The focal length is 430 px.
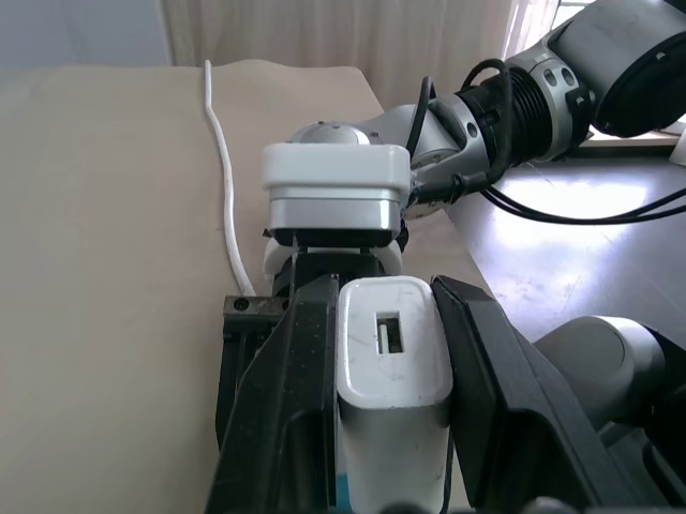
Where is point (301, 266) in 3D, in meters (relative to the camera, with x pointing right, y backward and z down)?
(-0.016, -0.165, 0.003)

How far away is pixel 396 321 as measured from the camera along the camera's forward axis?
89 millimetres

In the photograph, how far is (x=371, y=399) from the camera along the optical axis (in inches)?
2.89

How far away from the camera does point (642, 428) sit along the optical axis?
1.197 feet

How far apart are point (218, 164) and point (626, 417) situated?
1.354 feet

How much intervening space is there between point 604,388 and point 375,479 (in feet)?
1.091

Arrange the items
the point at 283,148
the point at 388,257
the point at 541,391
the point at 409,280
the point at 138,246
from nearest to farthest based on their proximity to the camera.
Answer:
the point at 541,391 → the point at 409,280 → the point at 283,148 → the point at 388,257 → the point at 138,246

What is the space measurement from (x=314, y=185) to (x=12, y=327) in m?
0.201

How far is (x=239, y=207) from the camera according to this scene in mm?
321

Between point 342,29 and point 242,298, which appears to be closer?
point 242,298

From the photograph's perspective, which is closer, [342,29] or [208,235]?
[208,235]

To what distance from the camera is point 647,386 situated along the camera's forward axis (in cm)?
34.1

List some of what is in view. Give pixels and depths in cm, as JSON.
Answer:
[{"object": "white charger", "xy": [390, 376], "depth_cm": 7.7}]

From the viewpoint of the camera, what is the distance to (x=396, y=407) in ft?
0.237

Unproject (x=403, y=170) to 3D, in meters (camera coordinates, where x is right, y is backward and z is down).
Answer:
(0.020, -0.139, -0.029)

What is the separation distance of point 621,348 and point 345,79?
0.453 m

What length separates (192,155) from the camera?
38.0cm

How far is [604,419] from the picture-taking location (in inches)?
13.64
